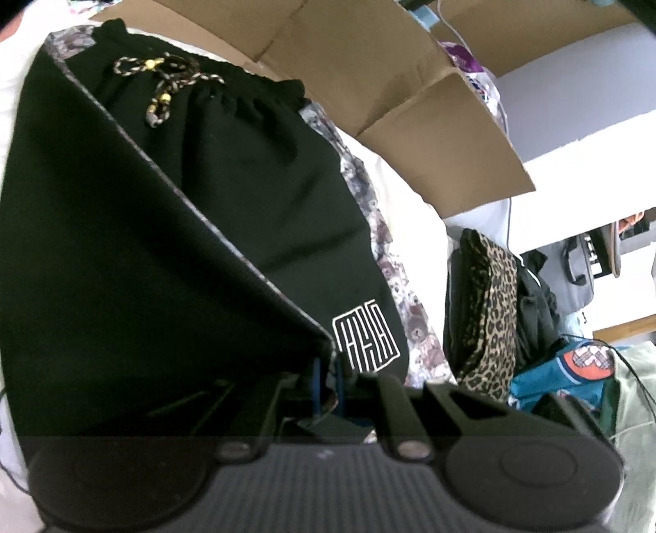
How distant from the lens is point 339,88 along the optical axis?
1.240 feet

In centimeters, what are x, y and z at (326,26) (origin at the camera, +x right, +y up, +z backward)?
(-0.2, 33.5, -30.0)

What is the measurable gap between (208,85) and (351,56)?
20.1cm

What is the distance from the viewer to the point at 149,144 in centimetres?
21.4

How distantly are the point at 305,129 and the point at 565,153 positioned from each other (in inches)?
16.68

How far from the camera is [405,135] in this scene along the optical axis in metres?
0.401

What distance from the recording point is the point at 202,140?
246mm

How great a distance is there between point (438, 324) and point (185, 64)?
447 mm

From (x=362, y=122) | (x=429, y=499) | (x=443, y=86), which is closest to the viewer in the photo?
(x=429, y=499)

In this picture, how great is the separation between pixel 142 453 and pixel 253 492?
0.029 metres

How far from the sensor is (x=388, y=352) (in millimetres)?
310

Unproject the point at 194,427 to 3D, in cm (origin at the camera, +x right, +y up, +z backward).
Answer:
(-3.4, -3.9, -6.5)

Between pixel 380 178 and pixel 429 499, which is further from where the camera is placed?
pixel 380 178

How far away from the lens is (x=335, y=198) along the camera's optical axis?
1.099ft

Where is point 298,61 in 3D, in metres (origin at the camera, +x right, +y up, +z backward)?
(-0.042, 0.312, -0.355)

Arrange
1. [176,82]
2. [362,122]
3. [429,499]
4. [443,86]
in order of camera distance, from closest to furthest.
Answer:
1. [429,499]
2. [176,82]
3. [443,86]
4. [362,122]

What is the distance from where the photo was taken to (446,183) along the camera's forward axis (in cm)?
43.6

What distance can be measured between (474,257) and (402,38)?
343 mm

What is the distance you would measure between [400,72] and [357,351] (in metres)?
0.353

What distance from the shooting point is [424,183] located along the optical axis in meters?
0.455

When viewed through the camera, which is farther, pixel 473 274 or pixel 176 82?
pixel 473 274

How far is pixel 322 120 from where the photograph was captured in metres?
0.354

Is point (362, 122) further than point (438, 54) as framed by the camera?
Yes
